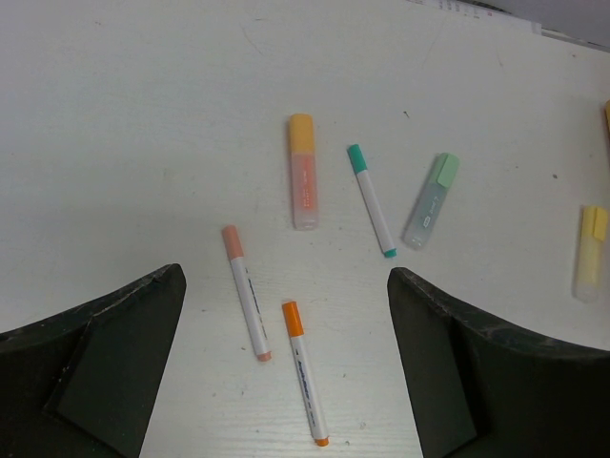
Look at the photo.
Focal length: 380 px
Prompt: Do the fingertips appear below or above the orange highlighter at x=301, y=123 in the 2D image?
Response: below

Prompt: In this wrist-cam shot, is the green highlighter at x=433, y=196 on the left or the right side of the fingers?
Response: right

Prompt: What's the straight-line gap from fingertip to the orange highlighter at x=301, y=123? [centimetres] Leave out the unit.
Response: 25.8

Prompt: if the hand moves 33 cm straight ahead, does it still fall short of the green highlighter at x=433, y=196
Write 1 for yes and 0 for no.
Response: 0

